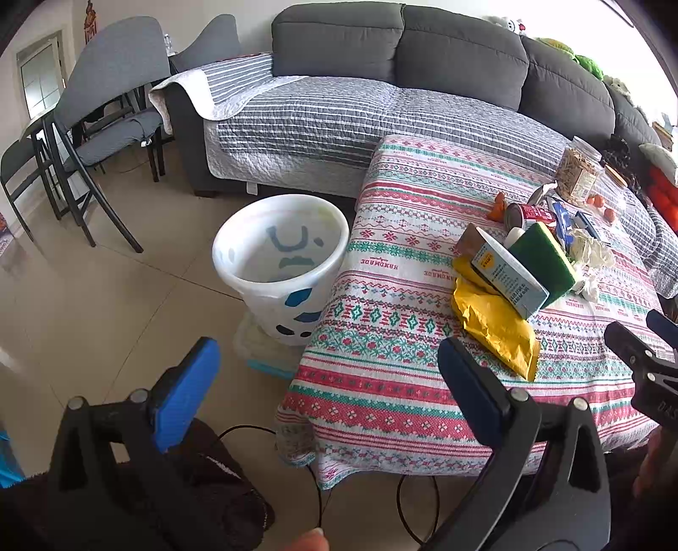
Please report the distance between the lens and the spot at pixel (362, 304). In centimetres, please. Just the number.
24.6
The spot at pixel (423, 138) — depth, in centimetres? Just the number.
50.6
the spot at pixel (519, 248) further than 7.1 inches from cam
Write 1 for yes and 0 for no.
1
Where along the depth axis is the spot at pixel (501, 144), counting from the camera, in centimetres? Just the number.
48.1
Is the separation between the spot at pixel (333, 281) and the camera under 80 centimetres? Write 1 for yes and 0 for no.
1
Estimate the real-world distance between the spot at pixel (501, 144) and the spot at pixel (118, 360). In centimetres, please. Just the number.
113.7
